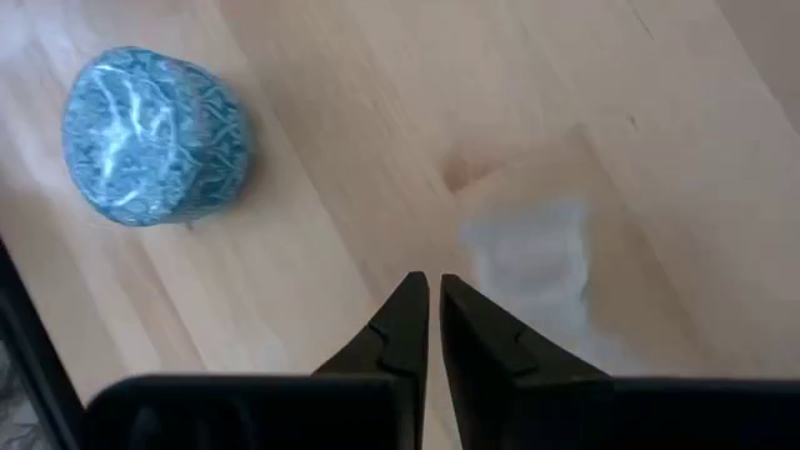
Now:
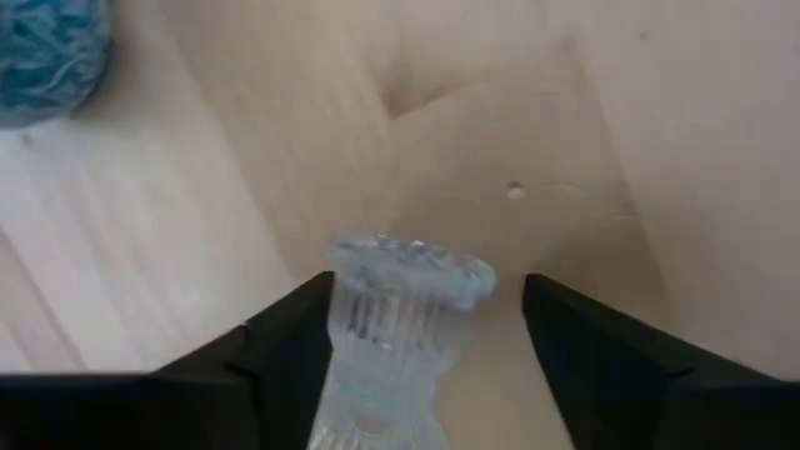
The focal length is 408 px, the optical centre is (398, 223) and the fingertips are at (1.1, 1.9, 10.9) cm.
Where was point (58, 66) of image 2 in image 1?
[227, 177]
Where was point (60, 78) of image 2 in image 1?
[227, 184]
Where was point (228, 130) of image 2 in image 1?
[331, 208]
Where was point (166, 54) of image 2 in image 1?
[288, 160]
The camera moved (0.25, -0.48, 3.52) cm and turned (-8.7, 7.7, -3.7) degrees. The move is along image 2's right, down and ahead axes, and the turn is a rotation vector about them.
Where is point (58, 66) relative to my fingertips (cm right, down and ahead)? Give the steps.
Same point in image 1: (227, 177)
Lens distortion: small
With the camera's turn undone = (227, 177) rotated by (8.7, -7.7, 3.7) degrees = (157, 93)
Shift in x = 157 - 58 = 99 px
Pixels from centre = 157 - 398 = -241 px
Depth = (focal length · move right - pixels from centre · move ahead) / shift = (408 · 0.25 - (-241) · 3.52) / 99 = (102 - (-848.32)) / 99 = 950.32 / 99 = 9.6 cm
Right of the camera = (x - centre x) · depth / focal length = (58 - 398) · 9.6 / 408 = -8.0 cm
Down from the camera = (y - centre y) · depth / focal length = (66 - 223) · 9.6 / 408 = -3.7 cm
From the fingertips = (right, down, depth) - fingertips = (-8.0, -3.7, 9.6) - (1.1, 1.9, 10.9) = (-9.1, -5.6, -1.3) cm
If I closed now, would that point be between the fingertips? no
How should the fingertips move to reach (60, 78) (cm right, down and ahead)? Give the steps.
Same point in image 1: (227, 184)
Lens distortion: small
With the camera's turn undone = (227, 184) rotated by (8.7, -7.7, 3.7) degrees = (157, 101)
Shift in x = 157 - 60 = 97 px
Pixels from centre = 157 - 398 = -241 px
Depth = (focal length · move right - pixels from centre · move ahead) / shift = (408 · 0.25 - (-241) · 3.52) / 97 = (102 - (-848.32)) / 97 = 950.32 / 97 = 9.8 cm
Right of the camera = (x - centre x) · depth / focal length = (60 - 398) · 9.8 / 408 = -8.1 cm
Down from the camera = (y - centre y) · depth / focal length = (78 - 223) · 9.8 / 408 = -3.5 cm
From the fingertips = (right, down, depth) - fingertips = (-8.1, -3.5, 9.8) - (1.1, 1.9, 10.9) = (-9.2, -5.4, -1.1) cm
If I closed now, would that point be between the fingertips? no
